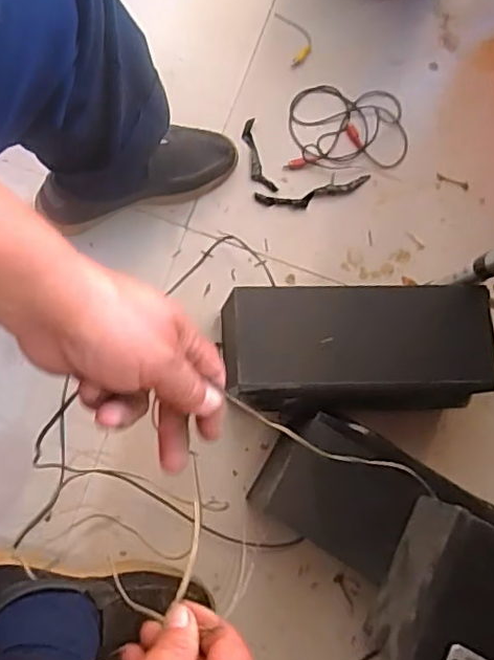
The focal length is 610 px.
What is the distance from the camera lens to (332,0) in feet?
2.77

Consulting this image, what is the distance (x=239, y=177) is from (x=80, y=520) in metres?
0.47

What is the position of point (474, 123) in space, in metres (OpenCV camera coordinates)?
(0.304, -0.285, 0.853)

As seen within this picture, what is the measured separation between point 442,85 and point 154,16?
0.42m

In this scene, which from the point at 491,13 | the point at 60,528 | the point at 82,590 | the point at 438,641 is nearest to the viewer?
the point at 438,641

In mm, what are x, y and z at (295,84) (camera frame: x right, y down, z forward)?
(66, -346, 837)

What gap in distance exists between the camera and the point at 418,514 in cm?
64.3

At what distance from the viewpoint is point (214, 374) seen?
1.250 ft

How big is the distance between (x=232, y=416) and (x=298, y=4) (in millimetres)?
580

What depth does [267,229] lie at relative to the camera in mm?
798

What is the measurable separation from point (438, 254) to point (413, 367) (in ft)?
0.68

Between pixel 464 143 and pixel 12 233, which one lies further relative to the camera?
pixel 464 143

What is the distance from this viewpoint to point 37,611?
0.59 meters

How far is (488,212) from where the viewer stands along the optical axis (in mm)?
833

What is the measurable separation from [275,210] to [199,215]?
102mm

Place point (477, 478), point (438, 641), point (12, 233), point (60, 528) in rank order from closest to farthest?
point (12, 233) → point (438, 641) → point (60, 528) → point (477, 478)

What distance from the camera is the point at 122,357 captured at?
1.038 feet

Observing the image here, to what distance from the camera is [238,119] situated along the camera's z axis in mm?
799

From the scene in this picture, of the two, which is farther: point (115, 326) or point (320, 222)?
point (320, 222)

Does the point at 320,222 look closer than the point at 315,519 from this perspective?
No

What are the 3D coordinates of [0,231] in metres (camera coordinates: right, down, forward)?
(-0.123, -0.050, 0.284)

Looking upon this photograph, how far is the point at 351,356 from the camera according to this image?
67.2 cm

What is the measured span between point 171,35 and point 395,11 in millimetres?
318
